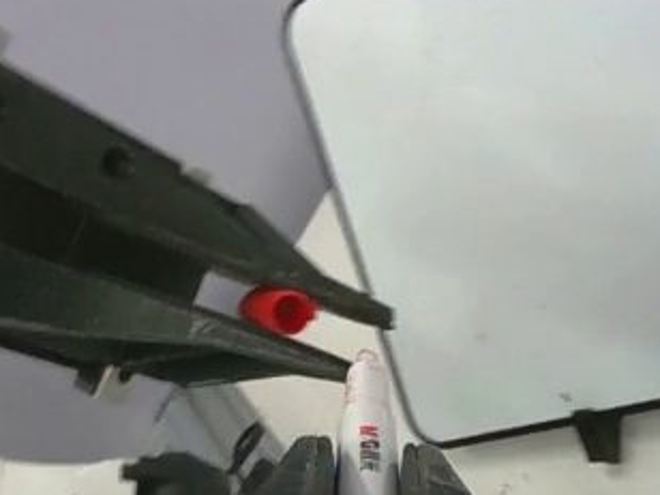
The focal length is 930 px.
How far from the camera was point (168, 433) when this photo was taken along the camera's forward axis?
90.1 centimetres

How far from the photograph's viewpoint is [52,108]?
0.798 feet

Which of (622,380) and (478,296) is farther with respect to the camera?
(478,296)

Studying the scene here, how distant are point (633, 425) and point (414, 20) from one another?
259 millimetres

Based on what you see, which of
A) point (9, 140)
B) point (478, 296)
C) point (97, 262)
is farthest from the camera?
point (478, 296)

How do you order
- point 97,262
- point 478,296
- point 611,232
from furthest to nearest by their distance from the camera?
point 478,296 > point 611,232 > point 97,262

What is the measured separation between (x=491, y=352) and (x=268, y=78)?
403 mm

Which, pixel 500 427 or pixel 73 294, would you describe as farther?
pixel 500 427

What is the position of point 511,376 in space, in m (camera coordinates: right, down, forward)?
(0.106, 0.075, 0.532)

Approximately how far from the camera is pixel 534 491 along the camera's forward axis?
53.5 cm

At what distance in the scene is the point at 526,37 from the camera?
1.605 feet

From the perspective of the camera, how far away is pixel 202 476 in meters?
0.604

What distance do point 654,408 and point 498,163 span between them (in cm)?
15.6

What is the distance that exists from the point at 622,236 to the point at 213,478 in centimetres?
31.1

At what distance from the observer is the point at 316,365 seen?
24.4 centimetres

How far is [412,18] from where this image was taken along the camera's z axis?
540 millimetres

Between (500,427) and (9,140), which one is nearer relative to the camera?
(9,140)

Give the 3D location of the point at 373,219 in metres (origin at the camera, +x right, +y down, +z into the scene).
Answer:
(0.029, -0.016, 0.589)

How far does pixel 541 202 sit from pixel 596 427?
0.412 feet

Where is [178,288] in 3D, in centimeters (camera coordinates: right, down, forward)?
(-4.5, 1.3, 28.5)

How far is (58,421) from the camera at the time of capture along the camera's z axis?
88.1 cm

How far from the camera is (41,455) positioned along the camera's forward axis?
2.902 feet

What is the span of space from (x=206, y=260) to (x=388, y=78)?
0.334 metres
